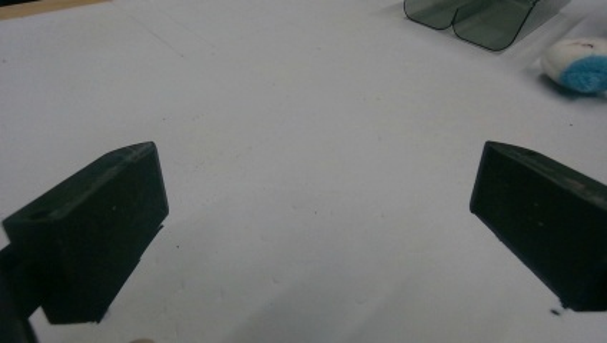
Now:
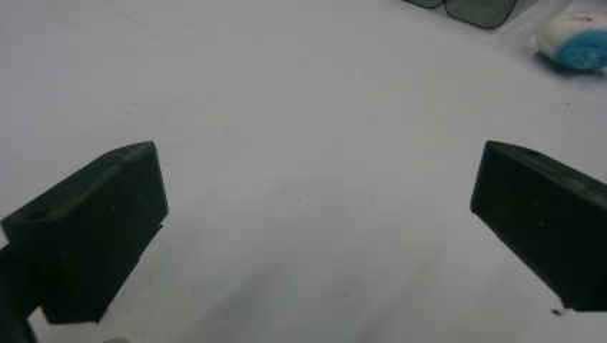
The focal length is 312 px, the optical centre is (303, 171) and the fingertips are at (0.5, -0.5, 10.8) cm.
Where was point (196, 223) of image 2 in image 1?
[223, 233]
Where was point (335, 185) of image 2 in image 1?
[349, 199]
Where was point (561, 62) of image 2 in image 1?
[565, 85]
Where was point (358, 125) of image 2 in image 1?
[370, 143]
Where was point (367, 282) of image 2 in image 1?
[380, 290]
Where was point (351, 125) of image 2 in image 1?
[364, 142]
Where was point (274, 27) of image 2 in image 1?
[291, 47]
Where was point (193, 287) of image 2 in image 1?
[222, 291]
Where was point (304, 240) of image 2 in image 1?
[321, 250]
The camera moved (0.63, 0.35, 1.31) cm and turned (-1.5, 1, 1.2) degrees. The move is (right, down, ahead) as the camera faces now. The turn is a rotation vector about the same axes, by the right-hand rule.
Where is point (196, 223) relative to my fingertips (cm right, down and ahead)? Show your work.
Same point in image 1: (223, 233)
Lens distortion: small
Without the rotation = (223, 233) rotated by (1.5, -1, -1.2) degrees = (219, 227)
Shift in x = 219 − 196 = 23 px
Pixels from centre = 219 − 303 = -84 px
Depth = (focal length × move right − pixels from centre × move ahead) / shift = (312 × 0.63 − (-84) × 1.31) / 23 = (196.56 − (-110.04)) / 23 = 306.6 / 23 = 13.3 cm
Right of the camera = (x − centre x) × depth / focal length = (196 − 303) × 13.3 / 312 = -4.6 cm
Down from the camera = (y − centre y) × depth / focal length = (223 − 171) × 13.3 / 312 = 2.2 cm
From the fingertips = (right, down, depth) − fingertips = (-4.6, 2.2, 13.3) − (0.5, -0.5, 10.8) = (-5.1, 2.7, 2.5) cm
Between the fingers? no
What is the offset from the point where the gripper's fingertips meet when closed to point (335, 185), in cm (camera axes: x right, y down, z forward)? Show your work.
Same point in image 1: (349, 199)
Lens distortion: small, but the parallax is too slight for a reliable depth
Depth ≈ 15.5 cm
Right of the camera = (x − centre x) × depth / focal length = (335 − 303) × 15.5 / 312 = 1.6 cm
Down from the camera = (y − centre y) × depth / focal length = (185 − 171) × 15.5 / 312 = 0.7 cm
From the fingertips = (right, down, depth) − fingertips = (1.6, 0.7, 15.5) − (0.5, -0.5, 10.8) = (1.1, 1.2, 4.7) cm
Between the fingers? no
